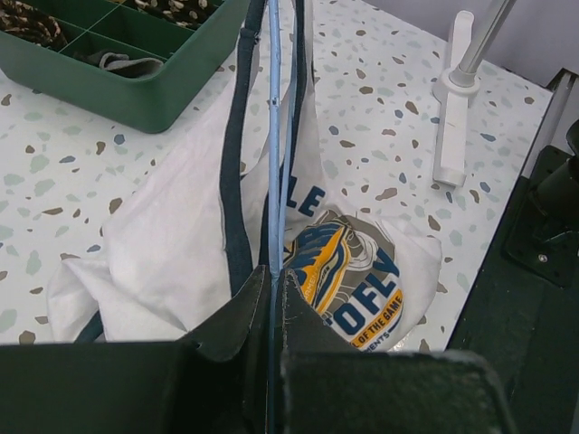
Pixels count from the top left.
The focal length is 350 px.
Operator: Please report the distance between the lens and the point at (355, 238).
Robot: 31.2 centimetres
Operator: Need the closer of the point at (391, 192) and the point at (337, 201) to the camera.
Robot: The point at (337, 201)
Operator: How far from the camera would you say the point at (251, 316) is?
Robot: 9.2 centimetres
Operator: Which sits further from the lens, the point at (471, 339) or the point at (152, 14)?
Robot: The point at (152, 14)
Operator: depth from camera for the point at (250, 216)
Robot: 27.0 centimetres
